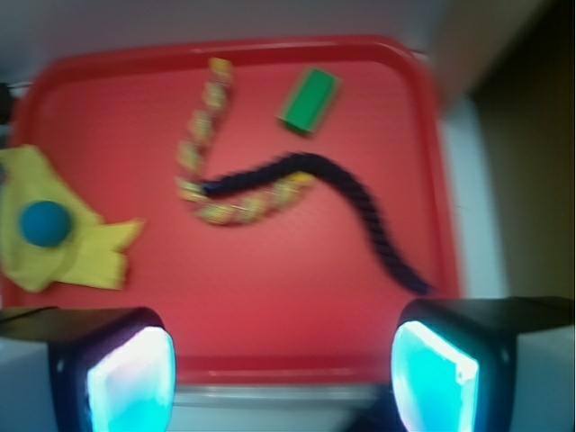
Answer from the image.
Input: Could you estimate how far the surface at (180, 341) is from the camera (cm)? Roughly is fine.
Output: 26cm
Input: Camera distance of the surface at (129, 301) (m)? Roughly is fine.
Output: 0.26m
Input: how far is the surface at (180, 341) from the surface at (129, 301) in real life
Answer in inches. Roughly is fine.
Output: 2in
